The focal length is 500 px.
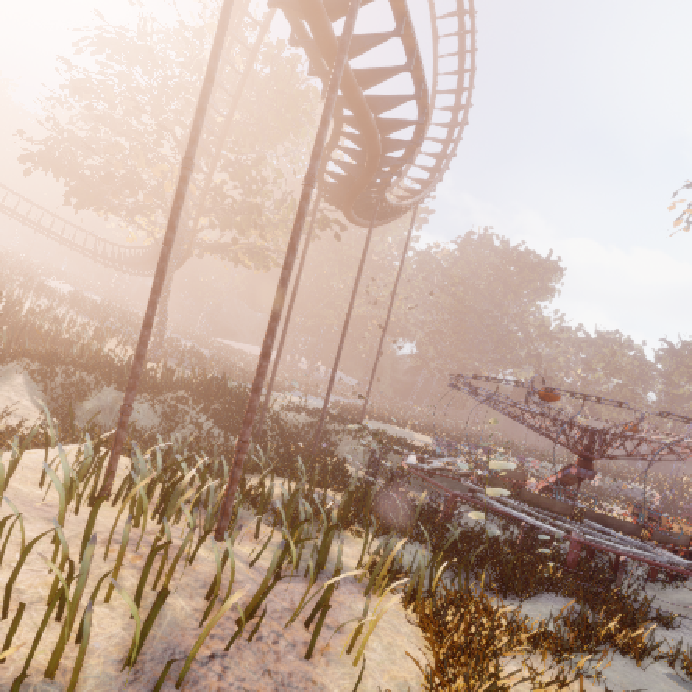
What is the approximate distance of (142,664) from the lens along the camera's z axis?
13.0ft

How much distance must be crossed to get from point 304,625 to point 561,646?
3751 millimetres

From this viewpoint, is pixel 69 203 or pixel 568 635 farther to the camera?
pixel 69 203

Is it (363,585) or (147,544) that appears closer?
(147,544)

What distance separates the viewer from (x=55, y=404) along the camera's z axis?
543 inches

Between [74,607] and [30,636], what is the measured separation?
78cm

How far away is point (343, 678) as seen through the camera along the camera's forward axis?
5.05 meters

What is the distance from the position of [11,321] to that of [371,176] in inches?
660

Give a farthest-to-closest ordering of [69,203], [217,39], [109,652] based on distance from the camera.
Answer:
[69,203] > [217,39] > [109,652]

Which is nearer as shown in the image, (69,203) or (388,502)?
(388,502)

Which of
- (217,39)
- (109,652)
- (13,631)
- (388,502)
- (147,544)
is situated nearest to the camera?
(13,631)

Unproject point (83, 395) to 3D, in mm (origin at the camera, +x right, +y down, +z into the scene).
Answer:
(-7720, 1479, 14194)

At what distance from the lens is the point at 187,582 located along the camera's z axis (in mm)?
5336

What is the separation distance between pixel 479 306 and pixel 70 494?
73327mm

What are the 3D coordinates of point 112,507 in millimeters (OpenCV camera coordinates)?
(-3605, 2504, 7346)

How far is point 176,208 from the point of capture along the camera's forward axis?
26.1 feet

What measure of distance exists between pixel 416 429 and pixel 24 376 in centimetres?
2606

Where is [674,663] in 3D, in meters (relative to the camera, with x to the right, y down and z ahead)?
(4.98, 4.86, 7.45)

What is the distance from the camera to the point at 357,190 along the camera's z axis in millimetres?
15049

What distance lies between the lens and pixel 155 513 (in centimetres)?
739

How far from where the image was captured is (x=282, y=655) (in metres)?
5.00

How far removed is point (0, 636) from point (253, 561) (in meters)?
3.22

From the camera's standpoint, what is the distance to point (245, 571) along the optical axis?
6.23 meters
